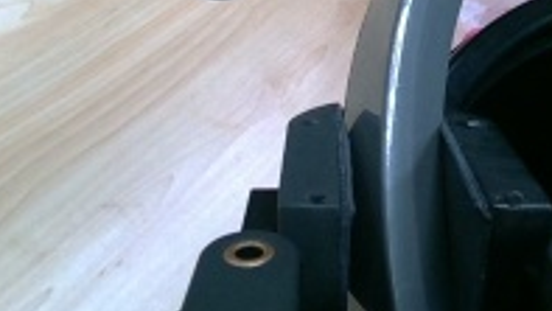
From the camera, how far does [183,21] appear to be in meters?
0.469

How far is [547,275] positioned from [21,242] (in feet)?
1.183

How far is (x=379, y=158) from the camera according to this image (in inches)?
3.37

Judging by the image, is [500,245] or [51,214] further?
[51,214]

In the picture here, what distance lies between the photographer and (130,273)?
38.0 centimetres

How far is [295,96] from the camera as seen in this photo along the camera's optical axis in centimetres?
45.6

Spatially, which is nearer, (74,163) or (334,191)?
(334,191)

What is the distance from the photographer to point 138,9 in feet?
1.528

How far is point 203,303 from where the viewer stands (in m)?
0.065

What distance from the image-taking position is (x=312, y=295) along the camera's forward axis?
0.079 m

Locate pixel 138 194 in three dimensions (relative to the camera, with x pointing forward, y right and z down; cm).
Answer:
(40.2, -8.7, 2.5)

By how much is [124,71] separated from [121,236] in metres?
0.122

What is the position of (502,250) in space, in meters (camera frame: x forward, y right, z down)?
(0.072, 0.027, 0.011)

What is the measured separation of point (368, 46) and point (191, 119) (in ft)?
1.117

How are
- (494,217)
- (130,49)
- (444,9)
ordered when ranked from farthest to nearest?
1. (130,49)
2. (444,9)
3. (494,217)

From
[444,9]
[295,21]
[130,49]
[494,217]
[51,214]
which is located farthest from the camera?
[295,21]

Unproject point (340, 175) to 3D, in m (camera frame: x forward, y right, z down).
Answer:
(0.083, 0.009, 0.003)

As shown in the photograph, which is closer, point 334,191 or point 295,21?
point 334,191

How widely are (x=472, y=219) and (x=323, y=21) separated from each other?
0.434 m

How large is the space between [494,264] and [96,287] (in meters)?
0.335

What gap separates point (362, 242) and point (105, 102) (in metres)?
0.367

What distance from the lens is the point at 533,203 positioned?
0.071 meters

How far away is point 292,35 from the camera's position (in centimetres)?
48.0
